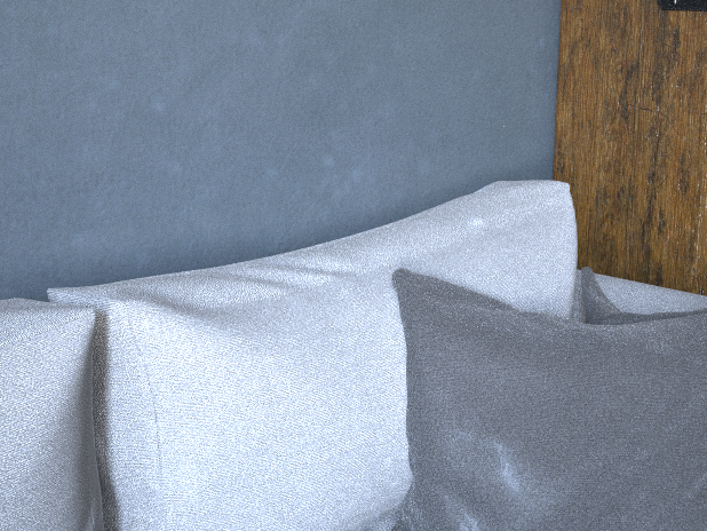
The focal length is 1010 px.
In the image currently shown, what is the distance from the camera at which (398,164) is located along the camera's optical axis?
177 cm

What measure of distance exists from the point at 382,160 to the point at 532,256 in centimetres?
36

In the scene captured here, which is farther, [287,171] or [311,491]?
[287,171]

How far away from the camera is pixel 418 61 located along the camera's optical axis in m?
1.75

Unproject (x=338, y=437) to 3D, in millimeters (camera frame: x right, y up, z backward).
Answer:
(-17, -196, -1172)

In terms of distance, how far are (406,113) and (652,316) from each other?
1.86 ft

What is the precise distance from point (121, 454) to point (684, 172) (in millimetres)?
1209

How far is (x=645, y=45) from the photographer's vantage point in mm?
1880

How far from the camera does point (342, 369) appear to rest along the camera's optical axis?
46.7 inches

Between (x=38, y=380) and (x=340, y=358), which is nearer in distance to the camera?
(x=38, y=380)

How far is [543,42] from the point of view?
2008 mm

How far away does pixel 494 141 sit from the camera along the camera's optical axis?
195 centimetres

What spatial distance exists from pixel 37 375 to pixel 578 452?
1.96ft

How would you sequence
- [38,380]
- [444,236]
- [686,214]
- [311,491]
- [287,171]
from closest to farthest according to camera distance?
1. [38,380]
2. [311,491]
3. [444,236]
4. [287,171]
5. [686,214]

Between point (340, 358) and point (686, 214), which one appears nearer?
point (340, 358)

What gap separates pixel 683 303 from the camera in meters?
1.69

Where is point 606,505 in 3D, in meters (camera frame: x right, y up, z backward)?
(0.29, -0.27, -1.17)

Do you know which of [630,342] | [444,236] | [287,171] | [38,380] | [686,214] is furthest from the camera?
[686,214]

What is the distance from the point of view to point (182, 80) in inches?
55.5

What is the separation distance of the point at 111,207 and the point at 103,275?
9 cm

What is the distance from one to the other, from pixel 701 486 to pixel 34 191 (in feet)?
2.92

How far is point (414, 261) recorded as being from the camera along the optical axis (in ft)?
4.57

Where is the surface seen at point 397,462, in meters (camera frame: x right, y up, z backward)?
(0.05, -0.24, -1.24)
